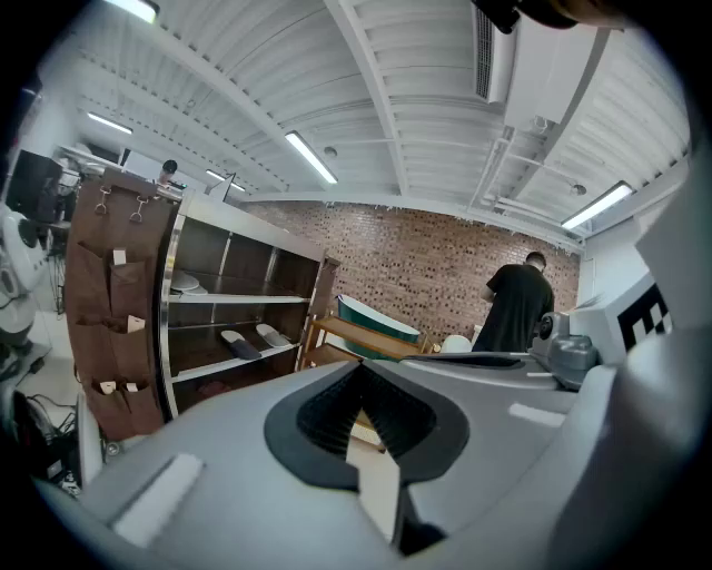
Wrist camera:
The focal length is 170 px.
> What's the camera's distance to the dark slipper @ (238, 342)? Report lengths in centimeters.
66.7
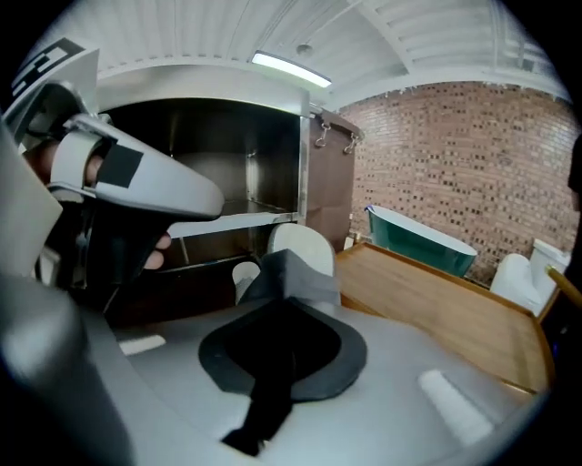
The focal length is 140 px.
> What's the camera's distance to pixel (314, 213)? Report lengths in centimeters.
42.0
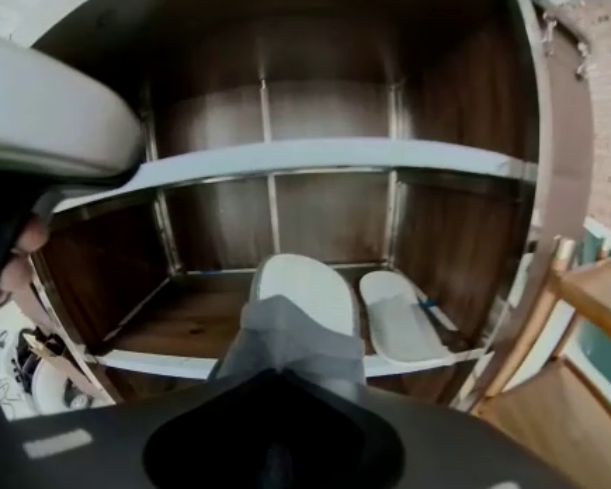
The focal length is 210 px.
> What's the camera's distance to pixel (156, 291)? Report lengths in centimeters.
51.0
